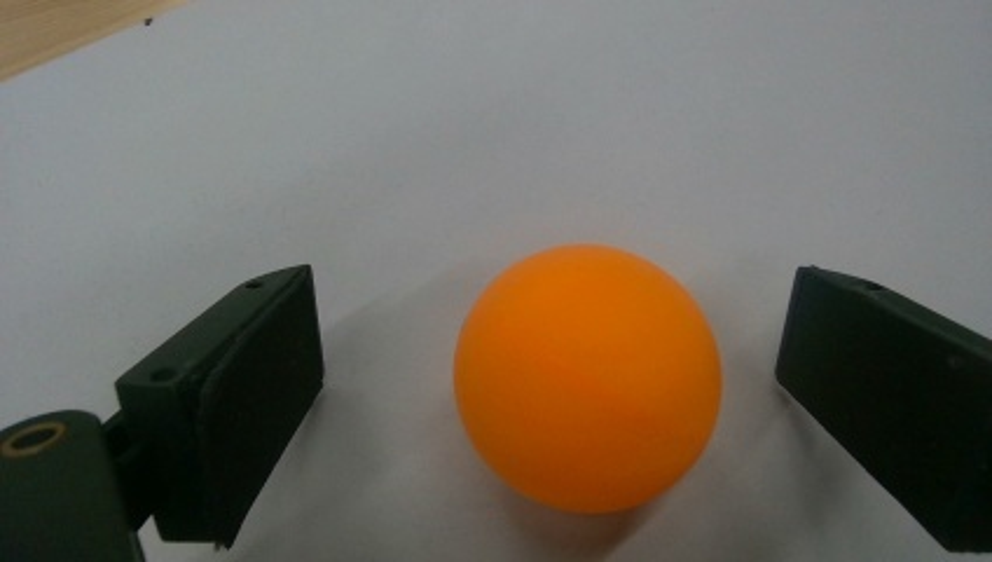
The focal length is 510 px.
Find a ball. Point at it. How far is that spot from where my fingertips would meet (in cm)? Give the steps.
Where the fingertips would meet: pixel (541, 290), depth ≈ 11.2 cm
Ball: pixel (586, 378), depth ≈ 6.7 cm
Forward = object depth - fingertip depth = 6.7 - 11.2 = -4.5 cm
Right of the fingertips ≈ 0.2 cm
Down from the fingertips ≈ 1.1 cm
Distance = sqrt(forward^2 + right^2 + down^2) = sqrt((-4.5)^2 + 0.2^2 + 1.1^2) = 4.6 cm
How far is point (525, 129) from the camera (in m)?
0.13
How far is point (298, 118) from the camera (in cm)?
13.3
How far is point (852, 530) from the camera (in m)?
0.09
